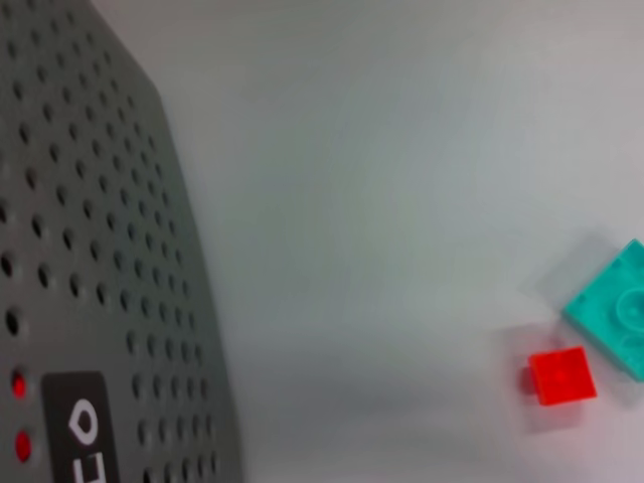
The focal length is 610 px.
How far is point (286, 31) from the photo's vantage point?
0.242 meters

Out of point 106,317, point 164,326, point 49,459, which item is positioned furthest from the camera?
point 164,326

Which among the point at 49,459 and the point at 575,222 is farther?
the point at 575,222

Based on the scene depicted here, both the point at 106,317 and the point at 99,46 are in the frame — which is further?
the point at 99,46

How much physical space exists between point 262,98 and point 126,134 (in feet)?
0.234

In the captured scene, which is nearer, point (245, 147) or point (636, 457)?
point (636, 457)

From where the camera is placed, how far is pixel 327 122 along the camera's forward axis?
0.230m

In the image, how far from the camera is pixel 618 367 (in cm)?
19.4

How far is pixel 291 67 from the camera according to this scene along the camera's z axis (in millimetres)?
238

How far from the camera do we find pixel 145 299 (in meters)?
0.156

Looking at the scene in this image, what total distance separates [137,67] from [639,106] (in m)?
0.175

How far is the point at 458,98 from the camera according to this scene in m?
0.224

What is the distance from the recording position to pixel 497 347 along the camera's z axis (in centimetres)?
20.2

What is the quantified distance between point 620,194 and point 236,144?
136 millimetres

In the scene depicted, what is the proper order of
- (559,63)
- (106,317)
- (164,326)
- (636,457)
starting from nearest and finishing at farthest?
1. (106,317)
2. (164,326)
3. (636,457)
4. (559,63)

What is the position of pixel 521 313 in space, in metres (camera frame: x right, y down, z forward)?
(0.068, 0.022, 0.203)

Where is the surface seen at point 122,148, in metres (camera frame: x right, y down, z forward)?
(-0.054, -0.027, 0.172)

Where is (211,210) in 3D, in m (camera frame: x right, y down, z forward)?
(-0.039, -0.013, 0.229)

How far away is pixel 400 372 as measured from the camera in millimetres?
205

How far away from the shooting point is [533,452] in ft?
0.633

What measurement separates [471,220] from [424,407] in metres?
0.065

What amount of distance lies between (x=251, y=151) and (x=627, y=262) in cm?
13.4

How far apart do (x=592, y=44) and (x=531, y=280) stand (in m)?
0.088
